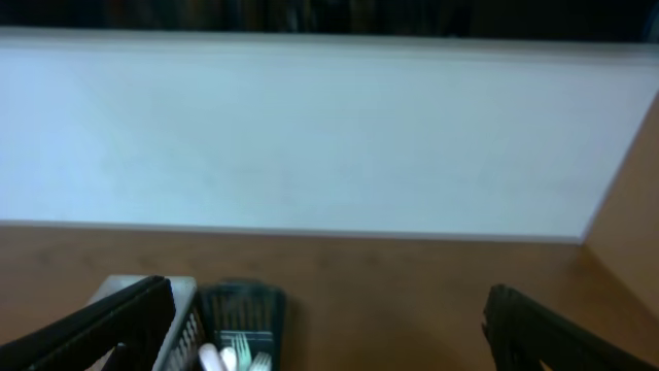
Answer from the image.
[request] Break down the path from the hand to the fork at [239, 340] into its three gripper-frame parts.
A) right 5.0 inches, down 13.1 inches and forward 10.6 inches
B) right 5.0 inches, up 13.1 inches and forward 10.6 inches
C) left 5.0 inches, up 13.1 inches and forward 10.6 inches
D) left 5.0 inches, down 13.1 inches and forward 10.6 inches
[reply] D)
